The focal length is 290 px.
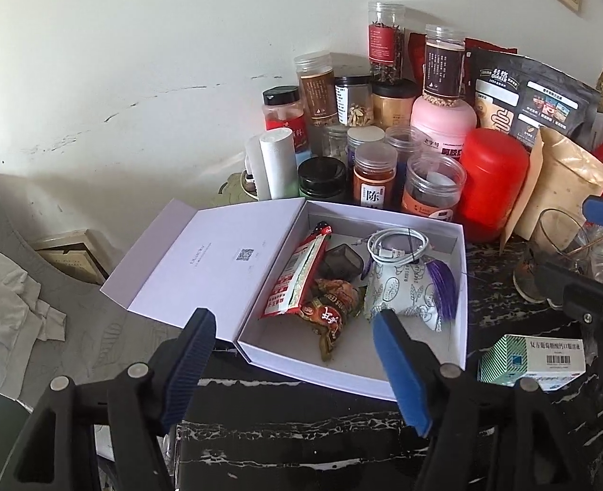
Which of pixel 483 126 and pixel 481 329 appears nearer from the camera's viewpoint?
pixel 481 329

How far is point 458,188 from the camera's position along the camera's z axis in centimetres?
33.4

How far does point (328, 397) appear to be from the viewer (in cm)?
28.3

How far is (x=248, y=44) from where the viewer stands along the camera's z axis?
39.7cm

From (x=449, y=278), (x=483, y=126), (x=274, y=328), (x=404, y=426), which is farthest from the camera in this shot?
(x=483, y=126)

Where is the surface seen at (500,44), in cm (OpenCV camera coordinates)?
(39.0, -37.9, 36.1)

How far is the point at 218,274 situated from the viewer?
35.4 cm

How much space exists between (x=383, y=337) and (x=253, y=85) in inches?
18.97

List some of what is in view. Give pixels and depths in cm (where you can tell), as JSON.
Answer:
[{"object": "open lilac box", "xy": [394, 221]}, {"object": "black marbled desk", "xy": [299, 438], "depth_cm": 25.3}]

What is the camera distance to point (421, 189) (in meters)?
0.35

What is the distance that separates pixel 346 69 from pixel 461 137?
230 millimetres

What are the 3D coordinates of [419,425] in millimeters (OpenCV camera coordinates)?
(34, 52, 67)

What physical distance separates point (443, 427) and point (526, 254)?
0.36 m

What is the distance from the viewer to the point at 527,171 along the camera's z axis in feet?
1.00

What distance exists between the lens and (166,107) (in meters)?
0.46

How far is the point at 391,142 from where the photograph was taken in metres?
0.39

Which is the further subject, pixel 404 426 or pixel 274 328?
pixel 274 328

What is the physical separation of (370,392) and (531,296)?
0.869ft
